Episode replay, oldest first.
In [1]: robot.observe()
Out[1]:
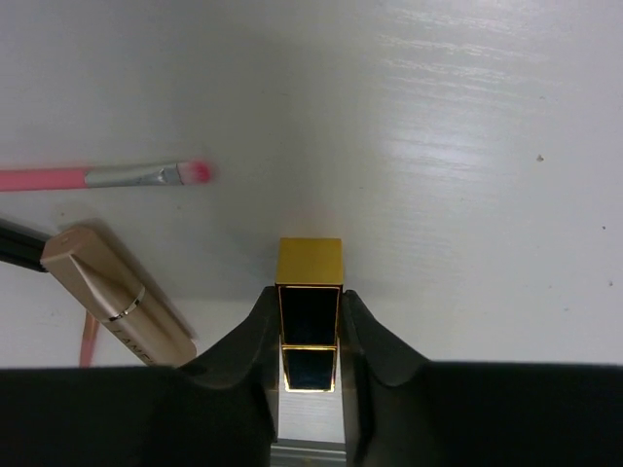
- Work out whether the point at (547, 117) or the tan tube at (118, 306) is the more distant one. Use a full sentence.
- Of the point at (547, 117) and the tan tube at (118, 306), the one with the larger depth is the tan tube at (118, 306).
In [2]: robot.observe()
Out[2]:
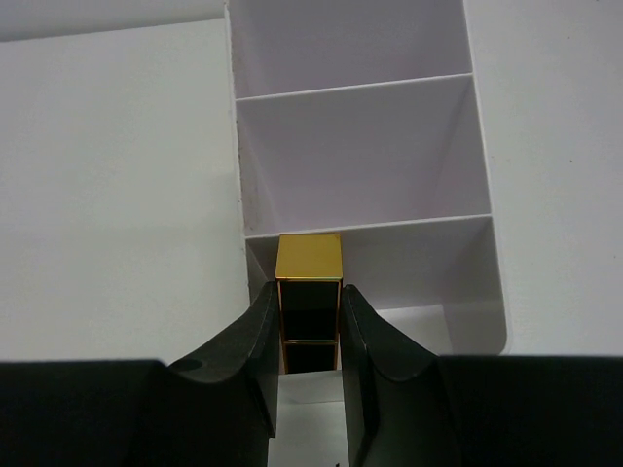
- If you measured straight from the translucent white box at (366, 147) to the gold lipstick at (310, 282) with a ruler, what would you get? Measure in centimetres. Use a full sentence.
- Measured point to point, the translucent white box at (366, 147) and the gold lipstick at (310, 282) are 8 cm apart.
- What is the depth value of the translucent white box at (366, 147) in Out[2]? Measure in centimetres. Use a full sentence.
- Relative to the camera, the translucent white box at (366, 147) in Out[2] sits at a depth of 18 cm.
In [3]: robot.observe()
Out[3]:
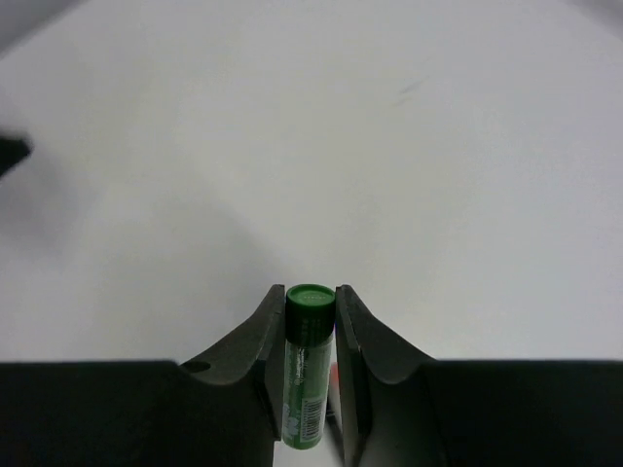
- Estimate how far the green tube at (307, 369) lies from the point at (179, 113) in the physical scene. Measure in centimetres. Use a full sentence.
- As the crow flies, the point at (179, 113) to the green tube at (307, 369) is 34 cm.
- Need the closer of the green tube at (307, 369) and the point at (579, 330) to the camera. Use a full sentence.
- Checking the green tube at (307, 369) against the point at (579, 330), the one with less depth is the green tube at (307, 369).
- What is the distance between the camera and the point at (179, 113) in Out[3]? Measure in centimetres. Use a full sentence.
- The estimated depth of the point at (179, 113) in Out[3] from the camera is 39 cm.
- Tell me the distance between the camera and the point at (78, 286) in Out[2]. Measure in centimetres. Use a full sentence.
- The photo places the point at (78, 286) in Out[2] at a depth of 25 cm.
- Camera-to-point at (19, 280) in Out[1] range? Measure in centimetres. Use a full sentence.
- In camera coordinates, the point at (19, 280) in Out[1] has a depth of 16 cm.
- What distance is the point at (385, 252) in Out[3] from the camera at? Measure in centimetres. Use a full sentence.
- The depth of the point at (385, 252) in Out[3] is 34 cm.
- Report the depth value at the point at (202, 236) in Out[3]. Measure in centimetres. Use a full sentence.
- By my estimate, the point at (202, 236) in Out[3] is 35 cm from the camera.
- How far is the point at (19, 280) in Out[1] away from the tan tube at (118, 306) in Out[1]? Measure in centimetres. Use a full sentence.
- From the point at (19, 280) in Out[1] to the tan tube at (118, 306) in Out[1] it is 5 cm.
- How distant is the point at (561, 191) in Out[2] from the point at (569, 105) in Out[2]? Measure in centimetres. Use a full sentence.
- The Euclidean distance from the point at (569, 105) in Out[2] to the point at (561, 191) in Out[2] measures 9 cm.
